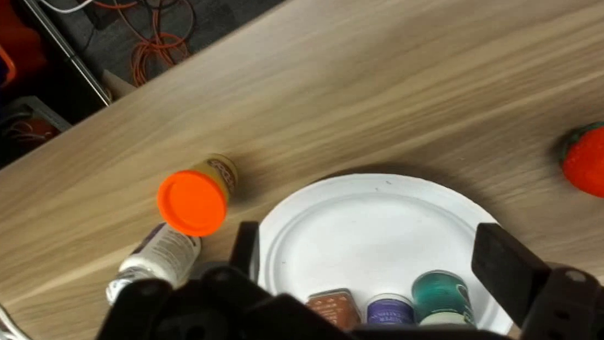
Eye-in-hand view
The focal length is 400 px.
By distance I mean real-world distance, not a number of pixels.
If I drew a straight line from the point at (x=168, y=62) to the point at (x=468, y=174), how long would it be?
133.7 cm
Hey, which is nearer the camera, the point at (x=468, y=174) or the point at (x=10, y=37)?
The point at (x=468, y=174)
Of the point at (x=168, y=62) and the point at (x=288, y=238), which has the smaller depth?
The point at (x=288, y=238)
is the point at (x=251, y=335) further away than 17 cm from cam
No
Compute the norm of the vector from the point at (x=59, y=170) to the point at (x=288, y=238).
22.0 cm
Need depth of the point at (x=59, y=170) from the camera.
36.2 cm
